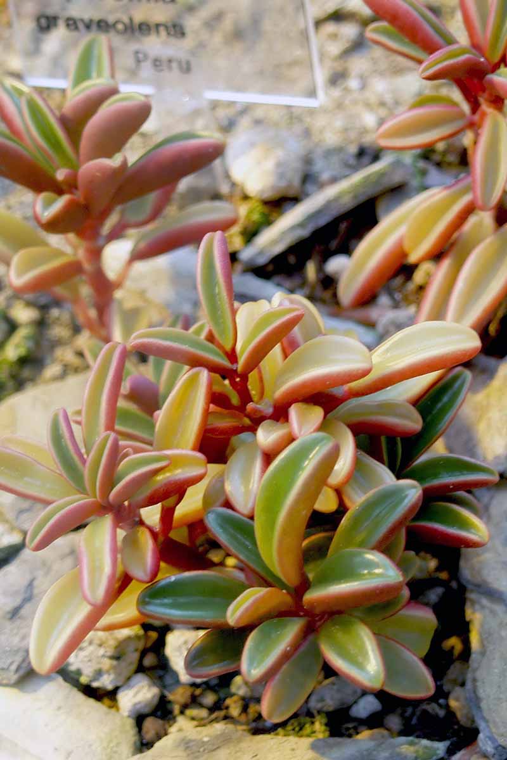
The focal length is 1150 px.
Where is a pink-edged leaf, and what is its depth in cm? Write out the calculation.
Location: (291, 502)
Edges: (273, 570), (312, 434)
Apparent size = √((312 - 273)² + (570 - 434)²) = 141 px
True size ≈ 3.5 cm
Depth = focal length · true size / apparent size = 1150 · 3.5 / 141 = 28.5 cm
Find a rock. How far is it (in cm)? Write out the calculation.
Location: (324, 209)
Edges: (240, 259), (403, 162)
Apparent size = √((403 - 240)² + (259 - 162)²) = 190 px
True size ≈ 7.5 cm
Depth = focal length · true size / apparent size = 1150 · 7.5 / 190 = 45.4 cm
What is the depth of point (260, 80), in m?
0.469
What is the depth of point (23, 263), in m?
0.369
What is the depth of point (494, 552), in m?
0.343
